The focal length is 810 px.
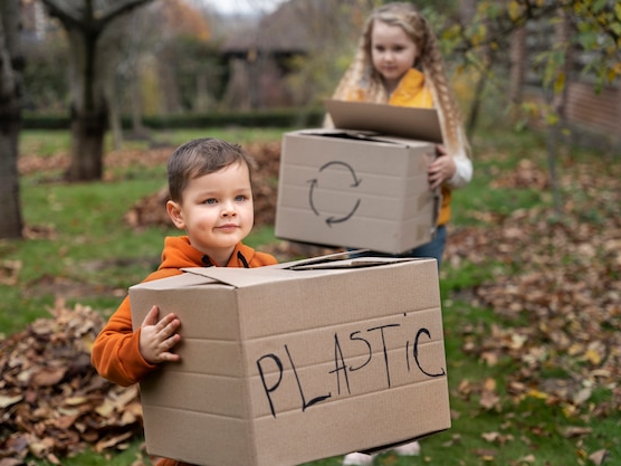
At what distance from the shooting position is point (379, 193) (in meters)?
3.20

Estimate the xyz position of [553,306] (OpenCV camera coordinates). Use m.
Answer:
(1.71, 0.52, 5.74)

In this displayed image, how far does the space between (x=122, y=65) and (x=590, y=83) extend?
37.0 feet

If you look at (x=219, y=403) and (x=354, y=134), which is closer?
(x=219, y=403)

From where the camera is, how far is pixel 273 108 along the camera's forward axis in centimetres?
3086

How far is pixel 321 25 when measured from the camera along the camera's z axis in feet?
60.2

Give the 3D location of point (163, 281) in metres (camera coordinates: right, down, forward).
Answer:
(-0.35, 0.11, 1.92)

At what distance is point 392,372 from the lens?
1938 millimetres

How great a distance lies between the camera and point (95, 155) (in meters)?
13.3

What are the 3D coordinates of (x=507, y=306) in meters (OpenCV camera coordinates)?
(1.41, 0.53, 5.82)

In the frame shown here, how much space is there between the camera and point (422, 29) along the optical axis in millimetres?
3539

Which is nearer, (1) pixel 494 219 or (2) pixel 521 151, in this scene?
(1) pixel 494 219

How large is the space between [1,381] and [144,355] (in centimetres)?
230

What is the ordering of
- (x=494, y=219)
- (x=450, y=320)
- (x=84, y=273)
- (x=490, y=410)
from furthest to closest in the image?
(x=494, y=219), (x=84, y=273), (x=450, y=320), (x=490, y=410)

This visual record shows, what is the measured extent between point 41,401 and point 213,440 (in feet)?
7.37

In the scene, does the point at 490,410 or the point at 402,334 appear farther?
the point at 490,410

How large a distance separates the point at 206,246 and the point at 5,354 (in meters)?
2.59

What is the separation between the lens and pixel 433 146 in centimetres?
334

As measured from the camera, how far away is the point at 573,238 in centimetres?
798

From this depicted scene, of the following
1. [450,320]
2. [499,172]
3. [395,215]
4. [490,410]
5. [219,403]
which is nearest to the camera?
[219,403]

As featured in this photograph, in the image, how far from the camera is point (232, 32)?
3589 centimetres

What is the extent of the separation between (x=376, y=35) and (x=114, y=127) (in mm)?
16293

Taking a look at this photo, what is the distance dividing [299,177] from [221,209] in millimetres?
1287
